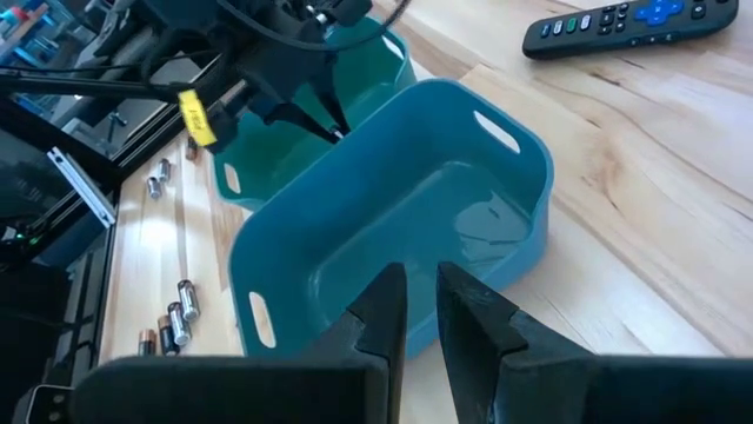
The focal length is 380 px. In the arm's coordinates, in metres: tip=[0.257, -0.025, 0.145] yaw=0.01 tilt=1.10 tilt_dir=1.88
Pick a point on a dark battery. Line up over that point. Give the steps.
Dark battery: at (166, 335)
Where the gripper would land: (534, 393)
Offset right in the picture ~ -0.335 m
Offset up in the picture ~ 0.085 m
Picture right, in the arm's axes = (cos(yaw), sin(yaw)) = (cos(0.01), sin(0.01)) = (1.000, 0.010)
Picture up, in the arm's axes = (-sin(yaw), cos(yaw)) = (-0.010, 1.000)
Move = offset right * picture right + offset up * picture up = -0.335 * (1.000, 0.010) + 0.085 * (-0.010, 1.000) = (-0.336, 0.082) m
Target = tip + move = (0.257, -0.025) + (-0.336, 0.082) = (-0.079, 0.057) m
Distance to move = sqrt((-0.336)**2 + 0.082**2) = 0.346 m
Already lined up (within 0.02 m)? 0.346 >= 0.02, so no
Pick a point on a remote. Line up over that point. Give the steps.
Remote: at (641, 22)
Where the gripper would land: (534, 393)
Offset right in the picture ~ 0.138 m
Offset up in the picture ~ 0.235 m
Picture right, in the arm's axes = (cos(yaw), sin(yaw)) = (cos(0.01), sin(0.01)) = (1.000, 0.010)
Picture up, in the arm's axes = (-sin(yaw), cos(yaw)) = (-0.010, 1.000)
Move = offset right * picture right + offset up * picture up = 0.138 * (1.000, 0.010) + 0.235 * (-0.010, 1.000) = (0.136, 0.236) m
Target = tip + move = (0.257, -0.025) + (0.136, 0.236) = (0.393, 0.211) m
Distance to move = sqrt(0.136**2 + 0.236**2) = 0.272 m
Already lined up (within 0.02 m)? 0.272 >= 0.02, so no
